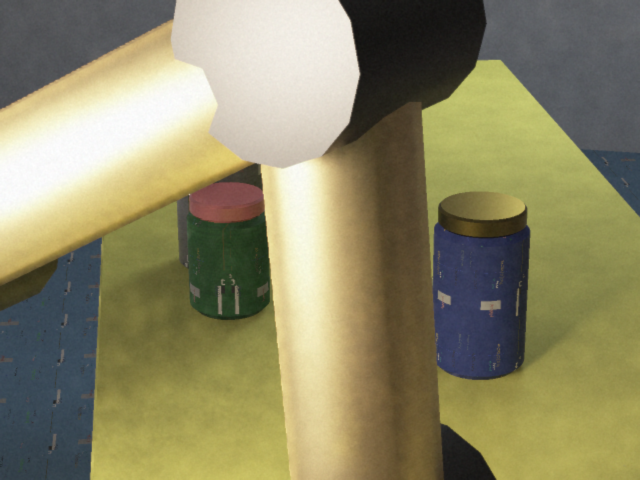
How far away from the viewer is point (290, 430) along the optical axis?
0.77 m

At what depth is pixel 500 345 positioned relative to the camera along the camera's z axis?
47.11 inches

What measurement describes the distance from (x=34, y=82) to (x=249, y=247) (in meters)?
3.00

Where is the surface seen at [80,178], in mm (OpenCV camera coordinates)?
(-114, -29, 731)

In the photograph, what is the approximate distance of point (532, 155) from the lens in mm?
1739

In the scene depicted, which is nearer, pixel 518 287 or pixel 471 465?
pixel 471 465

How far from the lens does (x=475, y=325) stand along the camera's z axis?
118.8cm

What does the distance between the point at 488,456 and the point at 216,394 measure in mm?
223

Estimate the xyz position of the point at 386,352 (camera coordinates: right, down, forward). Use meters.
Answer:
(0.032, 0.054, 0.737)

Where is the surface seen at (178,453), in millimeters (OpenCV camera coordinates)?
(-101, 153, 1104)

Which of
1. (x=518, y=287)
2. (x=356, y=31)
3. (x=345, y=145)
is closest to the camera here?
(x=356, y=31)

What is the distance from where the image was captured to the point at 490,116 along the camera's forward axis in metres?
1.88

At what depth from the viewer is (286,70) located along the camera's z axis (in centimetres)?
67.7

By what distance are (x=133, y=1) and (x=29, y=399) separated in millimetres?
1666

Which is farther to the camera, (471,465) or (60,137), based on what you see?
(471,465)

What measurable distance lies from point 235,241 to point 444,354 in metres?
0.21

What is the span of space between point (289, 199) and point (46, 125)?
0.401 ft

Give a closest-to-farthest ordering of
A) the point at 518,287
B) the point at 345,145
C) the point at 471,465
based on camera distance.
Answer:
the point at 345,145 → the point at 471,465 → the point at 518,287

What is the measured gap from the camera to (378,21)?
66.6cm

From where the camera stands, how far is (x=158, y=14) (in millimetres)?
4022

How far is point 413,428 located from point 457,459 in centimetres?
6.4

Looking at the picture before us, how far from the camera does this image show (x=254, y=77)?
2.257 ft
